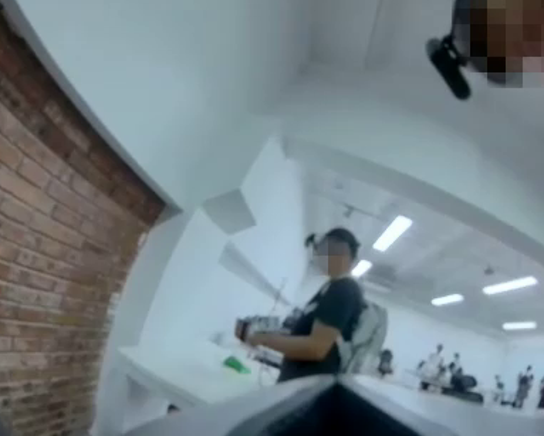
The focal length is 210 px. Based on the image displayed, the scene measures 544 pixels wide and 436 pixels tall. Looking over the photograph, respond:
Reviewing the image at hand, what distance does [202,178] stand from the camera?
43.90 inches

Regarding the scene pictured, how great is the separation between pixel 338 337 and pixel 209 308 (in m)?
1.348

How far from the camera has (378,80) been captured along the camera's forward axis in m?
1.536

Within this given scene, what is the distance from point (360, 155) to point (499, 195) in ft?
3.286

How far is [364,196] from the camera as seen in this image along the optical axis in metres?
2.826

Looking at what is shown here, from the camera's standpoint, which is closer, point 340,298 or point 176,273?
point 340,298

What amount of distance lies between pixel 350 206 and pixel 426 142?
1.997m

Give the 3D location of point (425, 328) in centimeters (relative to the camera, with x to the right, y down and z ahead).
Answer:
(326.1, 231.9, 339.4)

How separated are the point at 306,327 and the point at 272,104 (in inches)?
55.48

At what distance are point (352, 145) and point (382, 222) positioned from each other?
223.8cm

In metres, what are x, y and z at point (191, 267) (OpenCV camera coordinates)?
(-0.423, 0.239, 1.102)

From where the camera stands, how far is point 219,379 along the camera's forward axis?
75.7 centimetres

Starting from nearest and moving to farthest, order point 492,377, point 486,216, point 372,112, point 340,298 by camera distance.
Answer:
point 340,298
point 486,216
point 372,112
point 492,377

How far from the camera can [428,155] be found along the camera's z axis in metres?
1.135

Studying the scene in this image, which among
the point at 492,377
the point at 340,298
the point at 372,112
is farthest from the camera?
the point at 492,377

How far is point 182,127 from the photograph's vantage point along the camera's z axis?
896mm

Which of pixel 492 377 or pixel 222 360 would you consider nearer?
pixel 222 360

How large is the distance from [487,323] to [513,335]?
779 millimetres

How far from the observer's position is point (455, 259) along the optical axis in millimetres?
2628

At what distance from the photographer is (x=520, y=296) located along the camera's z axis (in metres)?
2.097

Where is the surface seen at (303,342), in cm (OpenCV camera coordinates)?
(9.7, 45.6, 69.5)

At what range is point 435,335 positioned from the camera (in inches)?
128.31

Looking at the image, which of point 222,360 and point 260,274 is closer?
point 222,360
